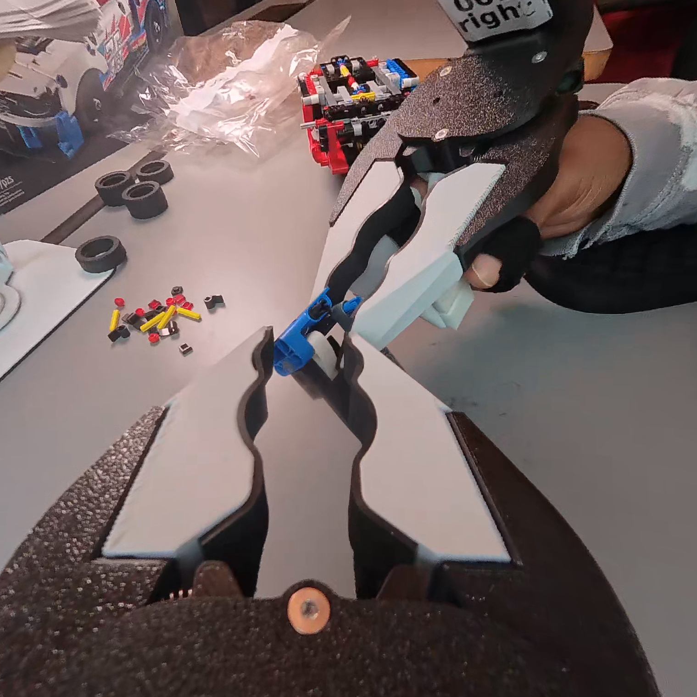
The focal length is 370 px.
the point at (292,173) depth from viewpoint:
0.447 metres
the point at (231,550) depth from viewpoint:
0.065 metres
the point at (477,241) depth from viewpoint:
0.154 metres
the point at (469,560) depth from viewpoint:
0.063 metres
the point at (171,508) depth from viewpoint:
0.065 metres
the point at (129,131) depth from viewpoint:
0.523 metres
